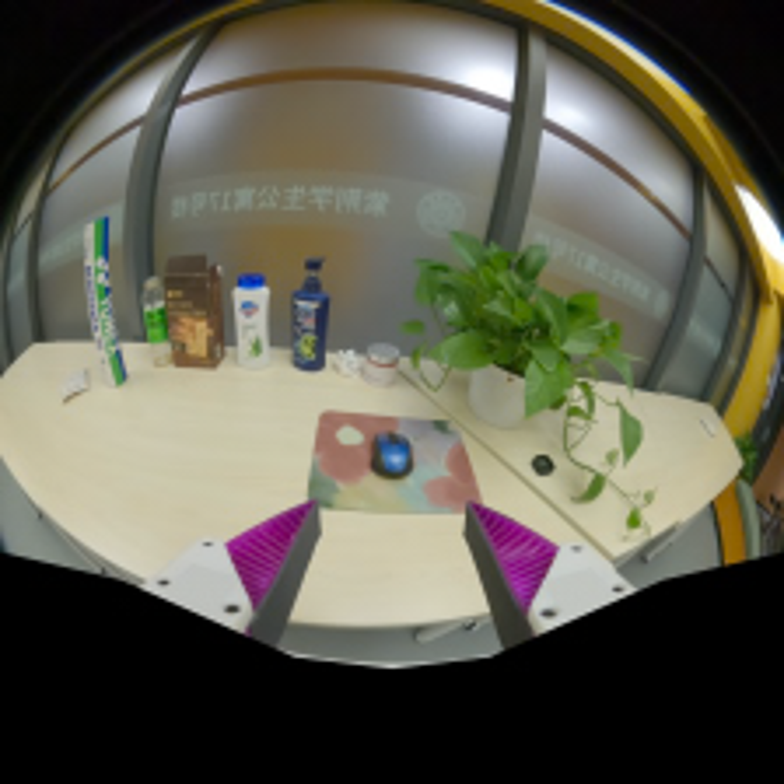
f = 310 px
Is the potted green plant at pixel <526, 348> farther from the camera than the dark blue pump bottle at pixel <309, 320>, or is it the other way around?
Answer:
The dark blue pump bottle.
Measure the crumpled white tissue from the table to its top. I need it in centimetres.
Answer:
3.8 cm.
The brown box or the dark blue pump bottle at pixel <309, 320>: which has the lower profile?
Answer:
The dark blue pump bottle.
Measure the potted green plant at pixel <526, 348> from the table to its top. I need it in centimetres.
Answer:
31.7 cm.
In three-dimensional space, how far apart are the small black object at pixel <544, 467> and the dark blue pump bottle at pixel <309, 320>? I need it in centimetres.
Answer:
52.7 cm.
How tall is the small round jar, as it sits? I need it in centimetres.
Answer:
7.0 cm.
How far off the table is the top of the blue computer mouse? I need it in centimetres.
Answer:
3.8 cm.
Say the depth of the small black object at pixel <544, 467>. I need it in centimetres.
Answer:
49.6 cm.
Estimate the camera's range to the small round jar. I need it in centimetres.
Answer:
61.8 cm.
